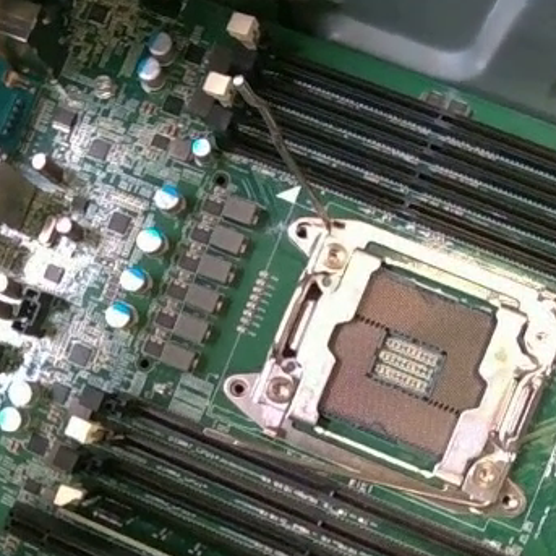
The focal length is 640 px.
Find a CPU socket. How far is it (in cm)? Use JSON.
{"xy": [417, 352], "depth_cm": 20.7}
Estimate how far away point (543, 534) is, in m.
0.202
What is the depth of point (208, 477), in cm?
20.7
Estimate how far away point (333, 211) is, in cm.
21.3
